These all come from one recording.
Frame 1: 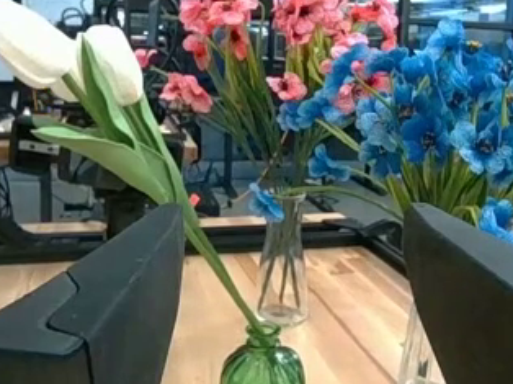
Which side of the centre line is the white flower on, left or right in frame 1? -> left
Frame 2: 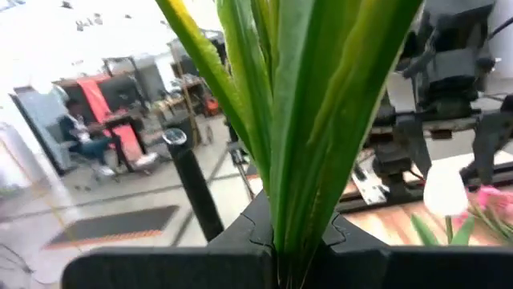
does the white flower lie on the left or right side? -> right
